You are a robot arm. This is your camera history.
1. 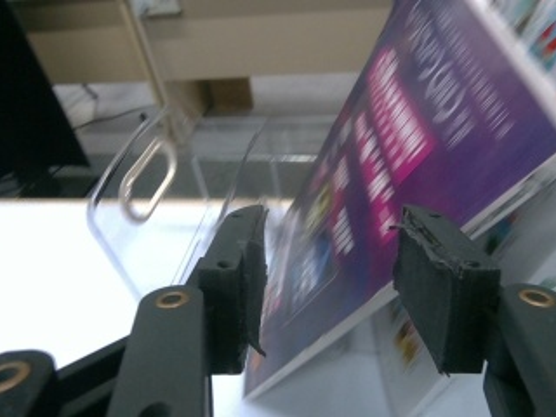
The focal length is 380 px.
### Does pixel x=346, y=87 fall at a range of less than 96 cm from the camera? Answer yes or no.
no

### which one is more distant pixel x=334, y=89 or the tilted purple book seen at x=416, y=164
pixel x=334, y=89

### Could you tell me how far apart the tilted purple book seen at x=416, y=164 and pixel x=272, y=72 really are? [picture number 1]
roughly 145 cm

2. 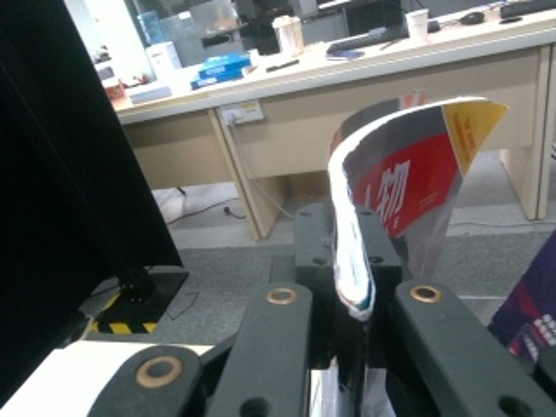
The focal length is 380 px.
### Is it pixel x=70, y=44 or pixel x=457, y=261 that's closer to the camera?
pixel x=70, y=44

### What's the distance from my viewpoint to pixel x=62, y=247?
roughly 148 cm

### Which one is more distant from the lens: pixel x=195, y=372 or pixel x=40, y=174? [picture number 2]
pixel x=40, y=174

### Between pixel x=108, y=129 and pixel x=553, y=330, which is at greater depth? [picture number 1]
pixel x=108, y=129

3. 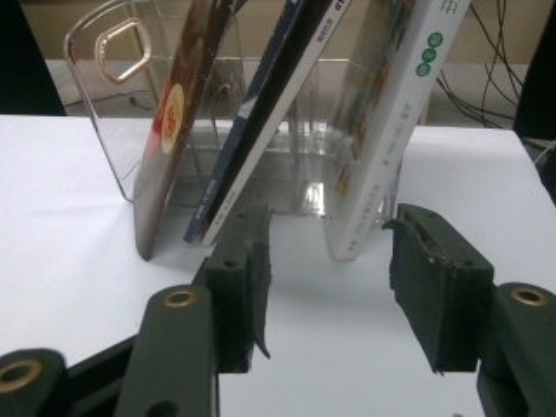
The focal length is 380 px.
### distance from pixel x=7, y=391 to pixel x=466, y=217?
roughly 32 cm

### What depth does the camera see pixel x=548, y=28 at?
roughly 107 cm

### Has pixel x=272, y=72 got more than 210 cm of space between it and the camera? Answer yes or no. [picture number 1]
no

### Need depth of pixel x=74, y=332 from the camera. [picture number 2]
roughly 152 cm

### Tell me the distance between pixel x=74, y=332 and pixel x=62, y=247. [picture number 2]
roughly 34 cm

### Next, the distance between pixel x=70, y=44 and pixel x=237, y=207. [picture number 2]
roughly 119 cm

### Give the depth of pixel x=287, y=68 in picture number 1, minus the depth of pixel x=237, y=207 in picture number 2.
-69 cm

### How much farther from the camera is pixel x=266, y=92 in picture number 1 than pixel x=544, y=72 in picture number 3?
98 cm

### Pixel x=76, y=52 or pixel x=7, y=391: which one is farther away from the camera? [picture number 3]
pixel x=76, y=52

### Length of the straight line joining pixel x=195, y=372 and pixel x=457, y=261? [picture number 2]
roughly 147 cm

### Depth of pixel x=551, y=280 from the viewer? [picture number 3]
roughly 25 cm

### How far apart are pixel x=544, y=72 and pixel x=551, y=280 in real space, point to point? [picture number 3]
roughly 121 cm

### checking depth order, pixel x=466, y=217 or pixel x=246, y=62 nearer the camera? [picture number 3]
pixel x=466, y=217

